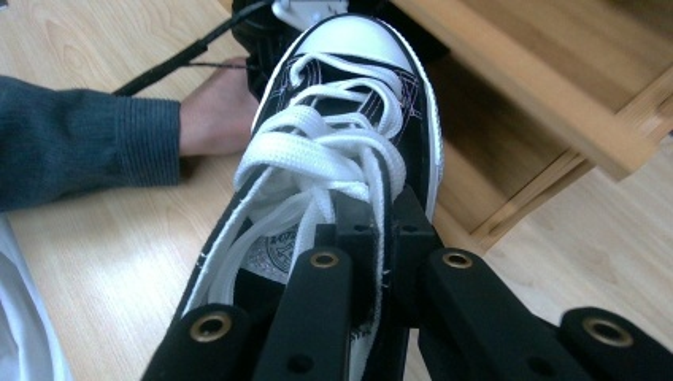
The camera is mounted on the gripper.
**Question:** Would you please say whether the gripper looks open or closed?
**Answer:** The gripper looks closed, with its jaws brought together at the shoe's laces.

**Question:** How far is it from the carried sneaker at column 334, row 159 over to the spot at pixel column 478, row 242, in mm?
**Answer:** roughly 260 millimeters

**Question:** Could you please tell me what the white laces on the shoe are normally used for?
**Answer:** Fastening the shoe snugly

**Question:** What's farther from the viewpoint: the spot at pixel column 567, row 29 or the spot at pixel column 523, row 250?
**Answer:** The spot at pixel column 523, row 250 is further.

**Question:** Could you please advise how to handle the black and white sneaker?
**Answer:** Hold it firmly and avoid tangling the laces

